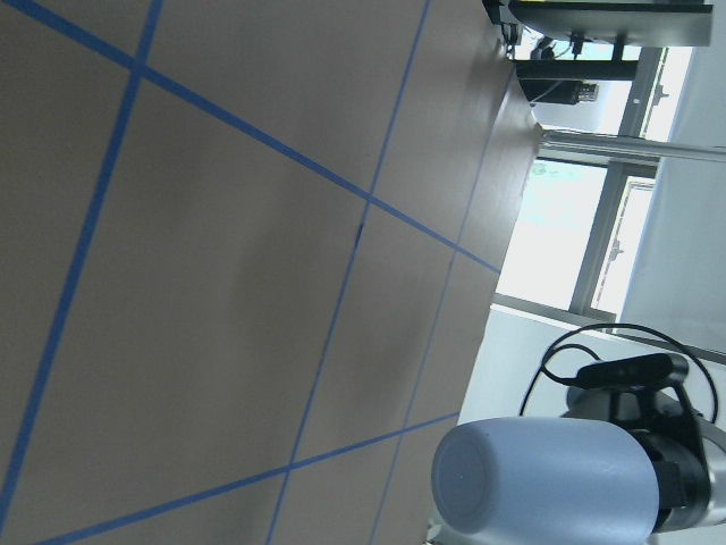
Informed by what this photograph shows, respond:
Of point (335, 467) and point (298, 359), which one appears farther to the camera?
point (335, 467)

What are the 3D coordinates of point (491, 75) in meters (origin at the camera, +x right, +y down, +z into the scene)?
(0.227, -0.351, 0.927)

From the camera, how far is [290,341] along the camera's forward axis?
64.0 centimetres

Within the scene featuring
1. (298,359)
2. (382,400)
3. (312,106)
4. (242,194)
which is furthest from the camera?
(382,400)

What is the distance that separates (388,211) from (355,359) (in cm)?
22.0

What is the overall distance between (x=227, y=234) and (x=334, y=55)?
0.762 feet

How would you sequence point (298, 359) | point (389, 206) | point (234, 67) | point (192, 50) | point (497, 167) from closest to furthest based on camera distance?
point (192, 50), point (234, 67), point (298, 359), point (389, 206), point (497, 167)

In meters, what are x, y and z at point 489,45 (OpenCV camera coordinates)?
(0.213, -0.385, 0.886)

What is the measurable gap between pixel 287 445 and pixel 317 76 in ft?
1.494

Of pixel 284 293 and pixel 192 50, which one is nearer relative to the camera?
pixel 192 50

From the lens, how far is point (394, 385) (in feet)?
2.907

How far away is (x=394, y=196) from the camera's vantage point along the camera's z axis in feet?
2.460

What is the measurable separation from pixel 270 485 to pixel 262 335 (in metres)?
0.219

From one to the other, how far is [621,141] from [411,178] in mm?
1280

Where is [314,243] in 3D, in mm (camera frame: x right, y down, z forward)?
(-57, -37, 627)

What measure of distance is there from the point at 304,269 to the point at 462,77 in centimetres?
43.1

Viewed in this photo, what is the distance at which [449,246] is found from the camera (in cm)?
93.7

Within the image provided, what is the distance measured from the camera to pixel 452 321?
3.378ft

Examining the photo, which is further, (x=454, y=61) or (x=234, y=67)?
(x=454, y=61)

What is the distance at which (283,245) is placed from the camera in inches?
22.83

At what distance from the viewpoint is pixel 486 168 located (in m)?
1.002

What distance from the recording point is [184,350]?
1.637ft

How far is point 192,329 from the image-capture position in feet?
1.641
